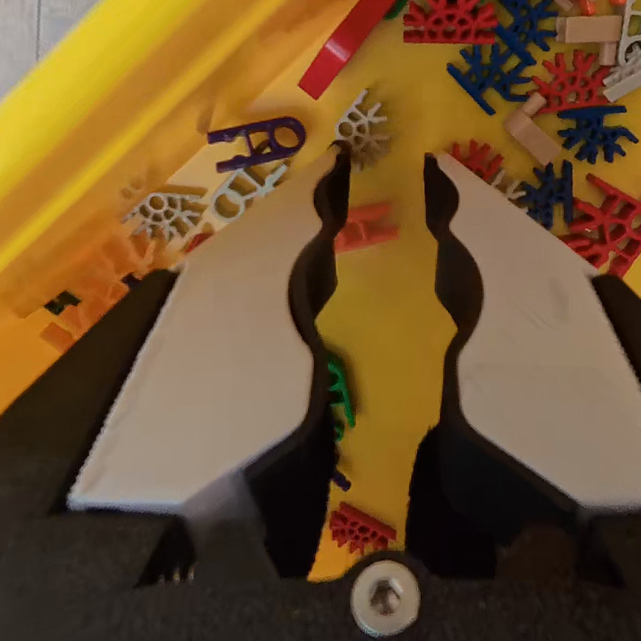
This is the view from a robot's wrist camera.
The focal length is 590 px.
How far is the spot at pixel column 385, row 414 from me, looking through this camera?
It's about 193 millimeters away.
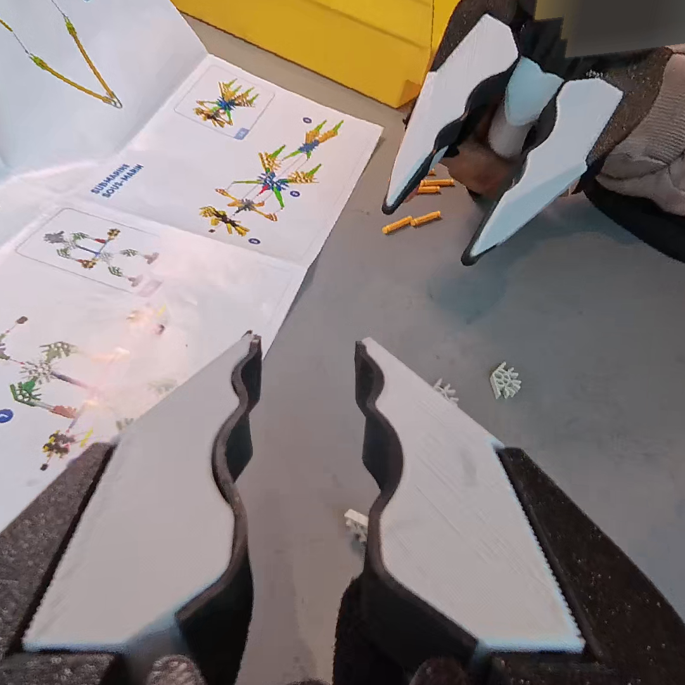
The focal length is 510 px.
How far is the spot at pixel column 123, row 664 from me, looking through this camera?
It's about 56 millimeters away.
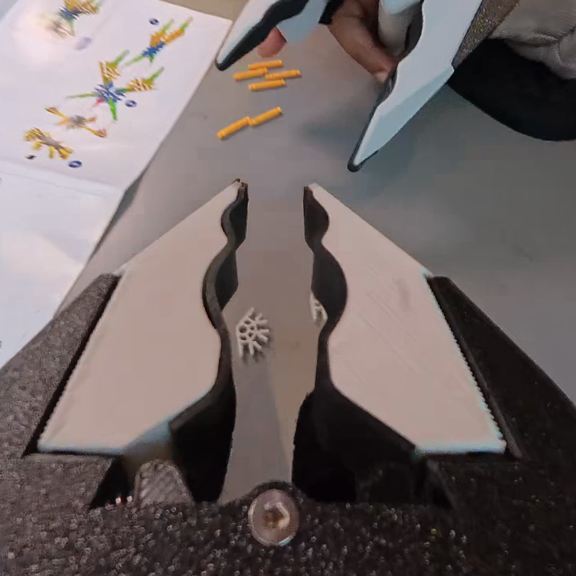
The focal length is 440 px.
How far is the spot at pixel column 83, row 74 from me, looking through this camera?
It's about 278 millimeters away.
